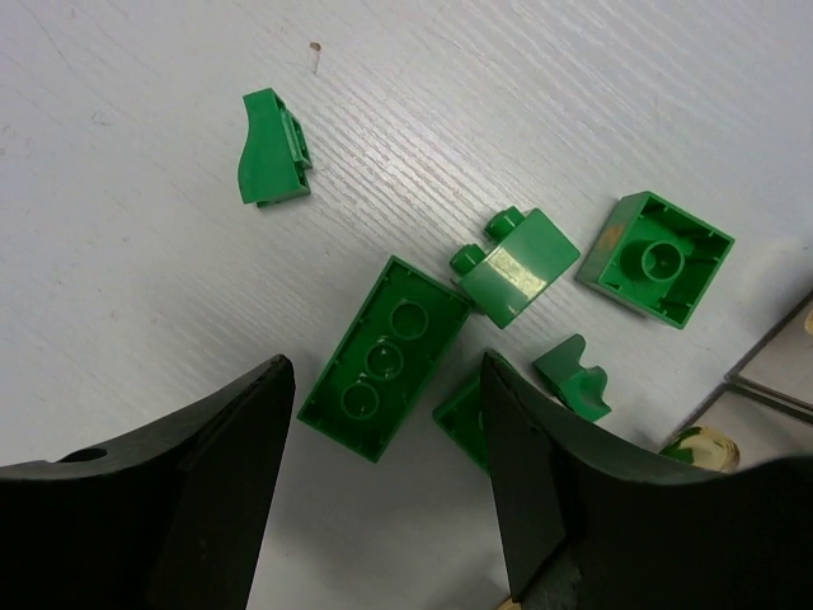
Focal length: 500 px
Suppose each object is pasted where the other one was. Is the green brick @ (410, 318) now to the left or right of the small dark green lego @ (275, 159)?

left

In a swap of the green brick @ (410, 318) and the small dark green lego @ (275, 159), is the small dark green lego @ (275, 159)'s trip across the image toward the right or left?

right

